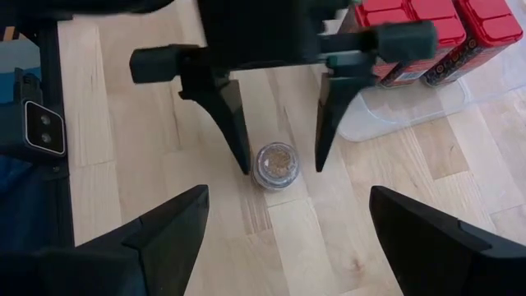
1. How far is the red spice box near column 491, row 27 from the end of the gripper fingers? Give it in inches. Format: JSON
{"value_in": 11.1}
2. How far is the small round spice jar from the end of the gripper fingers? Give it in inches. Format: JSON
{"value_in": 4.8}
